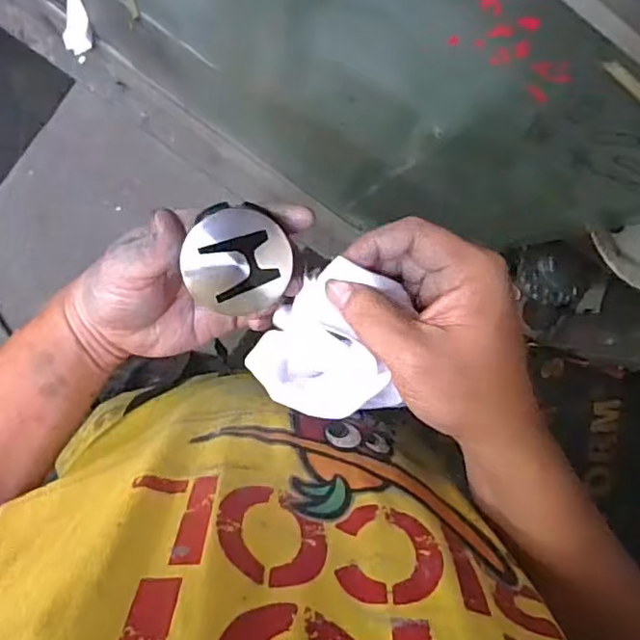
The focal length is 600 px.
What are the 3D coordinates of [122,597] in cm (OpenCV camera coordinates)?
(-7.3, 10.3, 22.4)

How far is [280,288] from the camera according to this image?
318 millimetres

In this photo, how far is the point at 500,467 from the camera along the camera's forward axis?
1.040 feet

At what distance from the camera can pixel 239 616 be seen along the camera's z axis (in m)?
0.230

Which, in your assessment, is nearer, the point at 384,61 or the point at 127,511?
the point at 127,511

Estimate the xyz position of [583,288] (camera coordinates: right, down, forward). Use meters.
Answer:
(0.508, -0.060, 1.157)

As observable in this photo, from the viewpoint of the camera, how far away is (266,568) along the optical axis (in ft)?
0.850

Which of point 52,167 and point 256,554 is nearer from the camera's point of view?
point 256,554

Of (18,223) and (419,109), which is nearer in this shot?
(419,109)

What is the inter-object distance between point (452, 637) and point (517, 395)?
12.0 centimetres

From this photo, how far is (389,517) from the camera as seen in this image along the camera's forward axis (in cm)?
30.5

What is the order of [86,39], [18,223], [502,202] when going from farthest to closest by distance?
[18,223] > [86,39] > [502,202]

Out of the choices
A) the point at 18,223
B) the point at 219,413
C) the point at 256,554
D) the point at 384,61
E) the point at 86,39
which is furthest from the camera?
the point at 18,223

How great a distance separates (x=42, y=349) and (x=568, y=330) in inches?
42.65

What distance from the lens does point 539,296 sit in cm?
117.7

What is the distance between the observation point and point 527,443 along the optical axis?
311 mm

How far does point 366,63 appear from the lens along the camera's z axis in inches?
27.04

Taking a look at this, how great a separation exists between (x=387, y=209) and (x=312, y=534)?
692mm

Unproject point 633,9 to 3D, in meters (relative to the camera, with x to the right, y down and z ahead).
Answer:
(0.192, -0.190, 0.367)

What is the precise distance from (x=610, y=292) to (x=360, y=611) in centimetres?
104.6

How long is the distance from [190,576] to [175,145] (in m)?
1.214

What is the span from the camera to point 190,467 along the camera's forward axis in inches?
12.13

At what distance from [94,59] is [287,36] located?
27.65 inches
